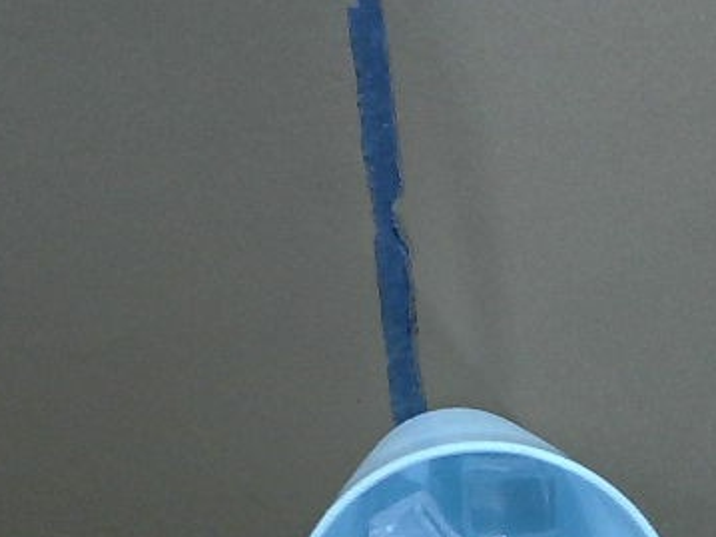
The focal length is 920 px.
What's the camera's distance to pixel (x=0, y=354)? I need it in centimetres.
26.3 centimetres.
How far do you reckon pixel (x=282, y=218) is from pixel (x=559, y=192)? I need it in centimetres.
7.7 centimetres.
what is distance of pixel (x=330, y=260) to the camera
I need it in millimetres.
256 millimetres.
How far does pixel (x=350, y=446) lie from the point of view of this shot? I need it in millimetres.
259 millimetres.
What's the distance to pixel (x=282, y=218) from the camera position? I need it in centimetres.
25.6 centimetres.
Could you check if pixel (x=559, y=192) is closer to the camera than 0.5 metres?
Yes.
